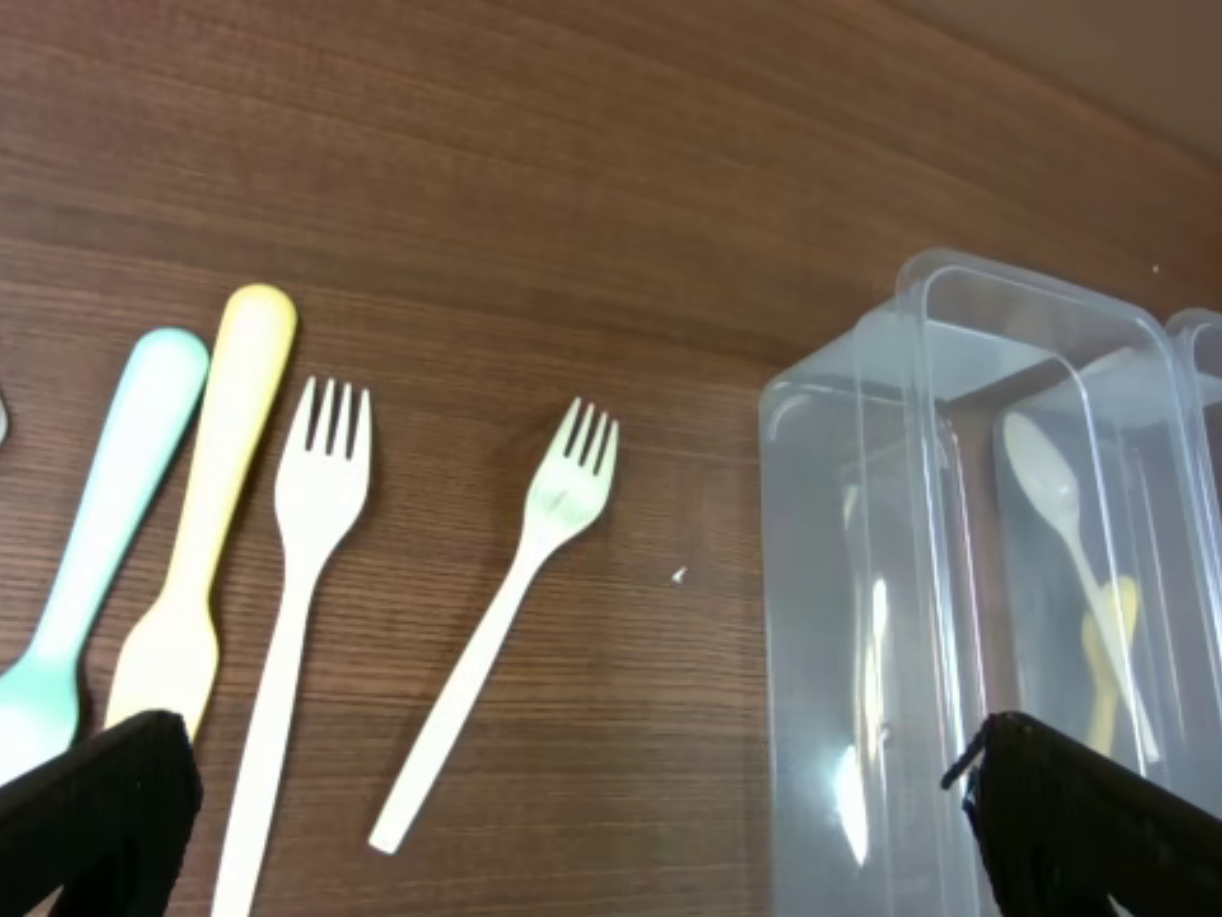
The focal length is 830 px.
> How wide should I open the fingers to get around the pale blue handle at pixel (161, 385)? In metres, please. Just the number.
0.017
